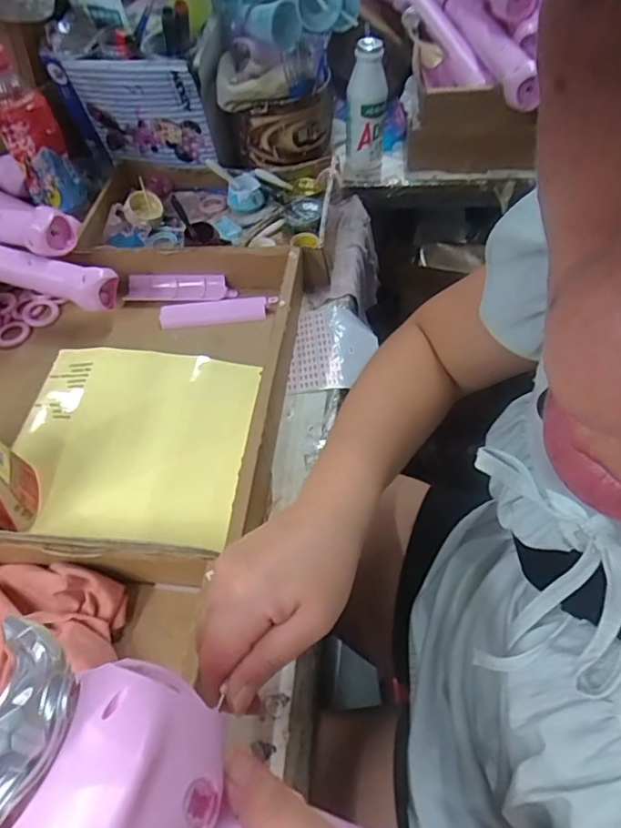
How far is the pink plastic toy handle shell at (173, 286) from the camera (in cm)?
60.2
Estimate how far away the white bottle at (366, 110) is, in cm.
69.6
